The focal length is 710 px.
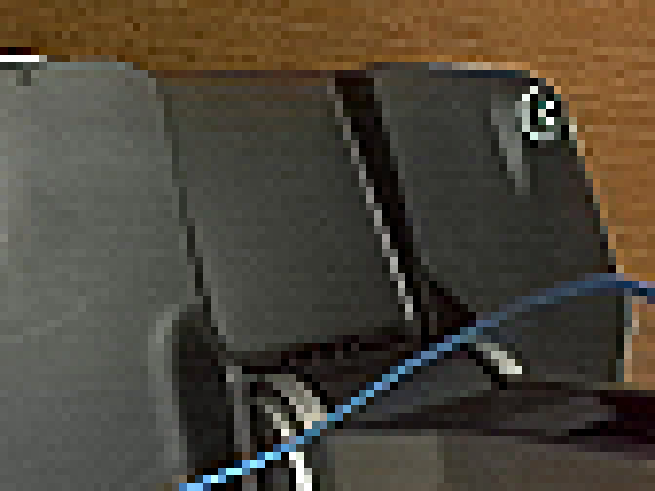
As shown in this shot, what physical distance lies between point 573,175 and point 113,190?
1.451ft

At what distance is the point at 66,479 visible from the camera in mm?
417

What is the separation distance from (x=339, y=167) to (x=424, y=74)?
0.117 m

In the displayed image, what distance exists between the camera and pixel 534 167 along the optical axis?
0.672 metres

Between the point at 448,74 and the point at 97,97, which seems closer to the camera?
the point at 97,97

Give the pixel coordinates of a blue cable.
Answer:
[424, 362]

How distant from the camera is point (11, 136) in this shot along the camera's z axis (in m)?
0.453

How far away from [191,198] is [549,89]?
368 millimetres

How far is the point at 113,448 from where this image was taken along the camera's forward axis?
43.0cm

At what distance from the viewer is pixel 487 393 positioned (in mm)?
392

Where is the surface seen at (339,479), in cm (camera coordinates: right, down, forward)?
(0.6, 12.3, 37.7)

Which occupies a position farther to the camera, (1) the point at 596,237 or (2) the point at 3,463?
(1) the point at 596,237

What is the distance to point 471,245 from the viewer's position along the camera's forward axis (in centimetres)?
61.0

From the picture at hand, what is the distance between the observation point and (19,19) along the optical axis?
723mm

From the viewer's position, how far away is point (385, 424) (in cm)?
36.5

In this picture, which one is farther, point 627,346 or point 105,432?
point 627,346

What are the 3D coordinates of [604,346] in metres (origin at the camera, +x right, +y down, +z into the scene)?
(0.248, 0.091, 0.649)

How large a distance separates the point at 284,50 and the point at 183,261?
357 mm
